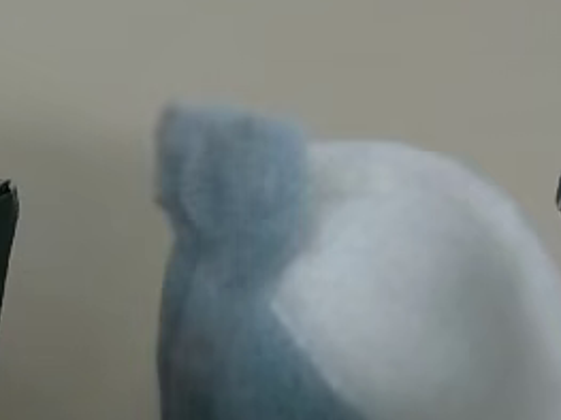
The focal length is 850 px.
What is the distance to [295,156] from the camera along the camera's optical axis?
0.116 meters

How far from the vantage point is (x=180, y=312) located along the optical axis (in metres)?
0.118

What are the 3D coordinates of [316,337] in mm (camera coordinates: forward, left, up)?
(108, -4, -16)

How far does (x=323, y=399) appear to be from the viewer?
0.106m

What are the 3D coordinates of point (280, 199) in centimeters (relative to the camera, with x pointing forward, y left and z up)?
(11.4, 0.0, 0.2)

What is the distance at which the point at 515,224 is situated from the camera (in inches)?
4.89

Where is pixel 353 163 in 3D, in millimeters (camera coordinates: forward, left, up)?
(127, -11, 7)

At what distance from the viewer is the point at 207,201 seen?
11.3 cm

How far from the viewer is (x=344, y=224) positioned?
11.7 cm

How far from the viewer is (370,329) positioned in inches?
4.28

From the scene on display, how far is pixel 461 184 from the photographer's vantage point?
0.127 metres

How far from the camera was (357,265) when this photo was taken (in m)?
0.113
